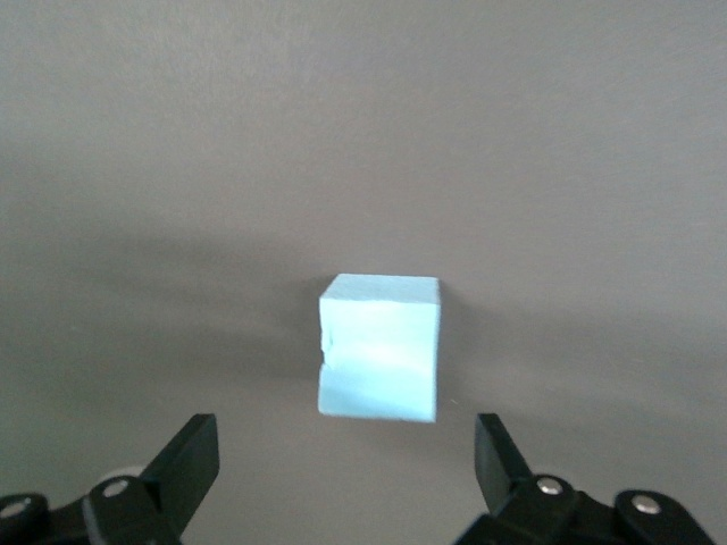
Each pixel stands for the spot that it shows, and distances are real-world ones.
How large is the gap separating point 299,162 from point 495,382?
7.06 inches

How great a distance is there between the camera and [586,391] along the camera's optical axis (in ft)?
0.886

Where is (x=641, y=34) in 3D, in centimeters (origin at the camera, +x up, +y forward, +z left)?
(12.4, 22.6, -14.2)

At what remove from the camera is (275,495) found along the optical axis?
1.007 ft

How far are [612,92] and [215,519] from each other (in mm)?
375

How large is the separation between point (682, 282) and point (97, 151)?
1.164 feet

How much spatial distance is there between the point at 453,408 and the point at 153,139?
0.248 meters

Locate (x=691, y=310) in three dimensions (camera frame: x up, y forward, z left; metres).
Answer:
(-0.021, 0.254, -0.189)

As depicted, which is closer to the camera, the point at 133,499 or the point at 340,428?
the point at 133,499

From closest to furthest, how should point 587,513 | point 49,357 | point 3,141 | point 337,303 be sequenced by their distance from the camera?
point 587,513 < point 337,303 < point 3,141 < point 49,357

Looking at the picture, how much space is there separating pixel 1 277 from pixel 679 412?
44.3cm

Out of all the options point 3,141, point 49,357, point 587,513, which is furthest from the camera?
point 49,357

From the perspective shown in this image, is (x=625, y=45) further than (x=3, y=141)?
No

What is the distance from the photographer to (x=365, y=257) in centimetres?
26.4

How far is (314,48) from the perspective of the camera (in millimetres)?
241

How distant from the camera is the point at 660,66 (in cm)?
22.8

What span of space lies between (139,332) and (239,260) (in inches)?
3.44

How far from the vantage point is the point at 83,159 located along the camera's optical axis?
0.267 m

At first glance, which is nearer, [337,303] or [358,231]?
[337,303]

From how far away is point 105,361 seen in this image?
0.971 feet

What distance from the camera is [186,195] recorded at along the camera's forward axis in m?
0.266

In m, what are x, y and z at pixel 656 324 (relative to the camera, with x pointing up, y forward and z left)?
(-0.029, 0.257, -0.171)

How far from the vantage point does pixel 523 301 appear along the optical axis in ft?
0.858
